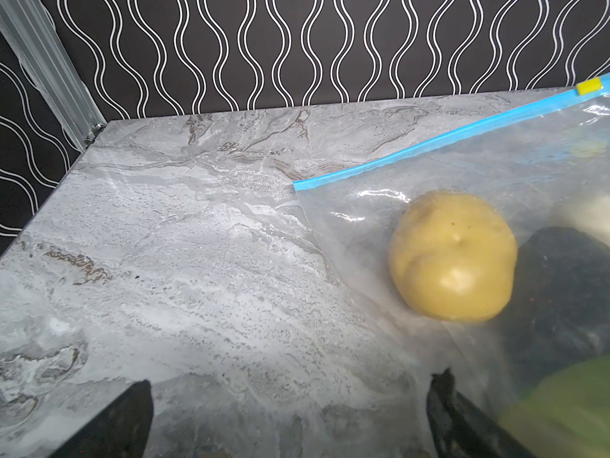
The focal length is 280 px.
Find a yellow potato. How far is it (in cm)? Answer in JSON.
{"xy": [454, 244], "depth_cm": 14.9}
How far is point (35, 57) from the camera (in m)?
0.345
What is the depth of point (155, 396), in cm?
15.6
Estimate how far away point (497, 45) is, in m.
0.381
